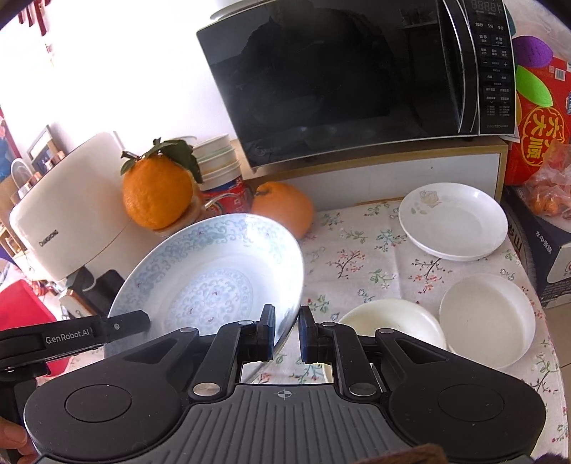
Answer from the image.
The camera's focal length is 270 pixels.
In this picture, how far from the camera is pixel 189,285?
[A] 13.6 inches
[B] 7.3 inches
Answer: [B]
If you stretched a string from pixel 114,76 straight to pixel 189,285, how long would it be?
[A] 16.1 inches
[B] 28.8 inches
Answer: [B]
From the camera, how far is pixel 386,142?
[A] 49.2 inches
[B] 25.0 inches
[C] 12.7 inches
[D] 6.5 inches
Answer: [C]
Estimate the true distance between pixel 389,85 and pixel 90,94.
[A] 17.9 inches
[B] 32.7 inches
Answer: [B]
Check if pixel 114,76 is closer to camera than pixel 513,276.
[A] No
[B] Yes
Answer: [A]
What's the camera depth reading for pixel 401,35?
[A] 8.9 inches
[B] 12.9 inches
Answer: [A]
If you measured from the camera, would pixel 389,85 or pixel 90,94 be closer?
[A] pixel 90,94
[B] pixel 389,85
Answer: [B]
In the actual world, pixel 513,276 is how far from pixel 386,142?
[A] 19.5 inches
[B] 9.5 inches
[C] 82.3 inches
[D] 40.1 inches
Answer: [B]
